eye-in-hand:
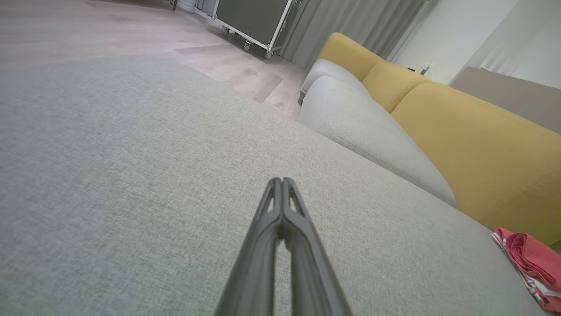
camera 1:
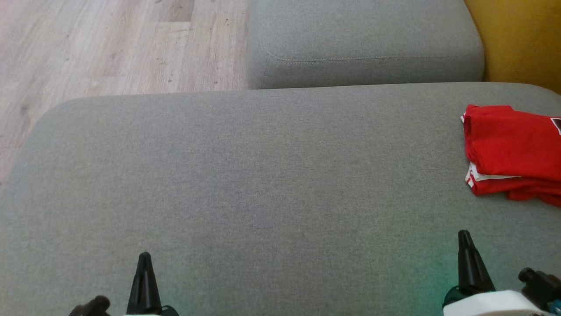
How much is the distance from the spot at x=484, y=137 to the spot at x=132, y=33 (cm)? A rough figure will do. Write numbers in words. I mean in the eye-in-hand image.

one hundred ninety-six centimetres

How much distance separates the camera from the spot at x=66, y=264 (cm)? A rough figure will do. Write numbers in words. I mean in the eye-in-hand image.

eleven centimetres

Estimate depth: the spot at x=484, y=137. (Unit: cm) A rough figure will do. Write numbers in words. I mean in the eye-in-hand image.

seventy-eight centimetres

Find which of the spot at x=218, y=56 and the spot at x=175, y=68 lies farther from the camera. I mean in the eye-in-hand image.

the spot at x=218, y=56

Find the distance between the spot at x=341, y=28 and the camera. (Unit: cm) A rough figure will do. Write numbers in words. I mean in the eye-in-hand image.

three hundred two centimetres

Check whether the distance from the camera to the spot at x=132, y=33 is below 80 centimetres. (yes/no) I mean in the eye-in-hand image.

no

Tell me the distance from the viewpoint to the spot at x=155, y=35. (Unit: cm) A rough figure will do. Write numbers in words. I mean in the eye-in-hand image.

one hundred forty-eight centimetres

